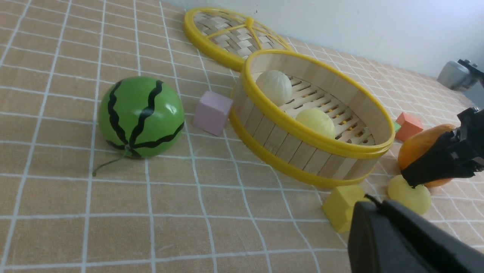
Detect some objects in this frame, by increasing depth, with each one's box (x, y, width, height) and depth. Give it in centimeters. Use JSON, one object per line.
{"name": "green striped watermelon toy", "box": [98, 76, 87, 82], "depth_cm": 28.9}
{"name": "yellow block", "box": [322, 185, 47, 48], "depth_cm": 35.8}
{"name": "pink block", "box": [193, 91, 40, 45], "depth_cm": 38.9}
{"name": "pale green toy vegetable", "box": [295, 108, 41, 31], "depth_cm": 40.3}
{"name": "pale green toy vegetable", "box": [387, 175, 44, 40], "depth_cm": 42.7}
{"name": "orange toy pumpkin", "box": [397, 124, 59, 64], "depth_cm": 49.3}
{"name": "round wooden basket", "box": [230, 50, 165, 138], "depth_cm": 50.4}
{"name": "red block", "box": [396, 112, 28, 30], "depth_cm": 57.8}
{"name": "round wooden basket", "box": [183, 7, 109, 65], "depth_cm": 58.3}

